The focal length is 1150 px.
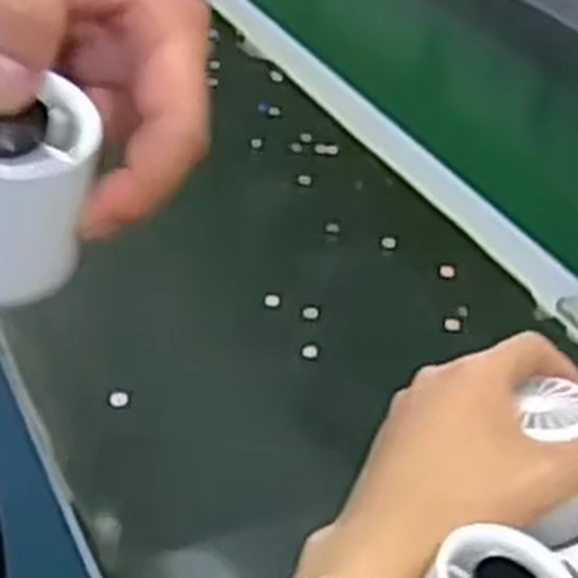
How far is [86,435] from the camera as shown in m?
0.551

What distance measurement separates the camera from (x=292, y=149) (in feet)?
2.658

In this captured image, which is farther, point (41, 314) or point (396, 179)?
point (396, 179)

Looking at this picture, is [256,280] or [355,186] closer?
[256,280]

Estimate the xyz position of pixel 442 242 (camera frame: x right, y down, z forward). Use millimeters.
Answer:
(97, -29, 722)

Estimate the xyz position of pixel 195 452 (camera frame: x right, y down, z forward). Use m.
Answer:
(-0.045, 0.079, 0.561)

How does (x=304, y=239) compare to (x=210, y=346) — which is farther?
(x=304, y=239)

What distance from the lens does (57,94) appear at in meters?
0.363

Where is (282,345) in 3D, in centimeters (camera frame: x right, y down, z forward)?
(-0.4, 3.0, 61.9)

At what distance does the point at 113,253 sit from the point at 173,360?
0.101m

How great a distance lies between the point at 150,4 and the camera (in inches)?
14.50

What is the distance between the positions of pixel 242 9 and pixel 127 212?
0.695 metres

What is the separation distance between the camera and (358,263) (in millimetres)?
690

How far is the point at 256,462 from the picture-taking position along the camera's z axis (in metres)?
0.562

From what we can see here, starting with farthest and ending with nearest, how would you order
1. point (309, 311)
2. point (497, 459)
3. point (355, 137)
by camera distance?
point (355, 137) > point (309, 311) > point (497, 459)

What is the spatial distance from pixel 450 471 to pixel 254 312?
21.8 cm

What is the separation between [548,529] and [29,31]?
30.5cm

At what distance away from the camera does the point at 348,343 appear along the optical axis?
62.2cm

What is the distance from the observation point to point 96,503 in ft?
1.741

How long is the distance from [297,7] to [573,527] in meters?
1.705

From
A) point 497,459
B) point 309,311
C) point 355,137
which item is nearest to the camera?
point 497,459

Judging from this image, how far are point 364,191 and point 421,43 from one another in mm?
1130

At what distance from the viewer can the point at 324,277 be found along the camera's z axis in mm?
677
